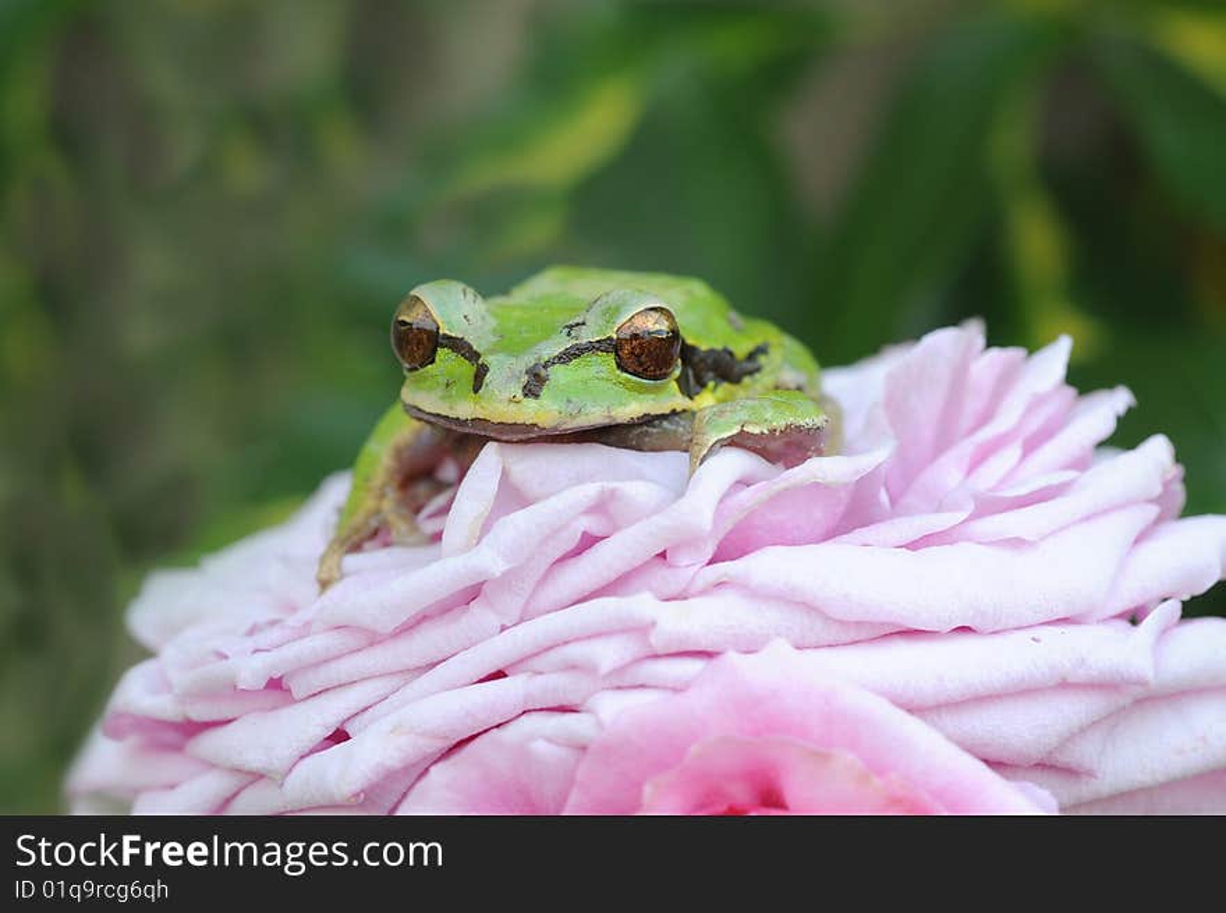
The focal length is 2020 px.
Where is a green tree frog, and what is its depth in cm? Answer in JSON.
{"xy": [577, 384], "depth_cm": 14.3}
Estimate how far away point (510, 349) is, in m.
0.15
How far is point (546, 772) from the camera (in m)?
0.12
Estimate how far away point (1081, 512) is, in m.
0.13
